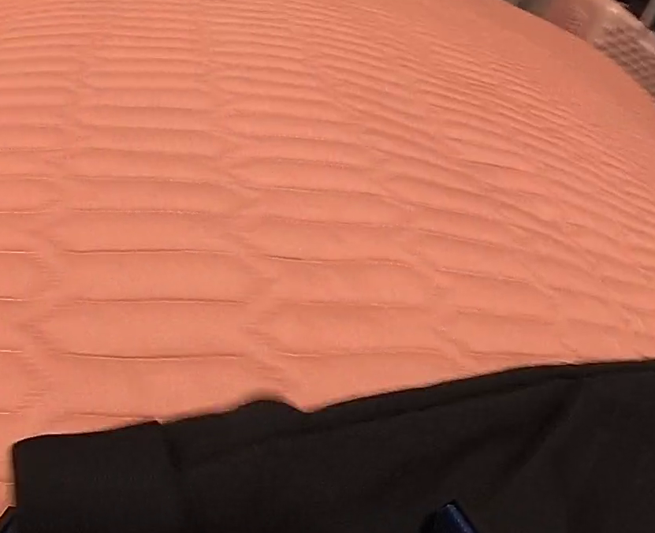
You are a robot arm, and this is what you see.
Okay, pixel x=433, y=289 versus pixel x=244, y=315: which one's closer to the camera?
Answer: pixel x=244, y=315
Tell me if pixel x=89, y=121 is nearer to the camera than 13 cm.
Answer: No.
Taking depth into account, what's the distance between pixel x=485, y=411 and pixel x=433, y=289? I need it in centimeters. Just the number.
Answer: 5.3
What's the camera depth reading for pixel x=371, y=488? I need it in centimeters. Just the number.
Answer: 11.9
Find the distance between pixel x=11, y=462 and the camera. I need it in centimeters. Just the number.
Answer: 9.1
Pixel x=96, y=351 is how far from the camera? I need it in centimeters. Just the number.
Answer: 12.2
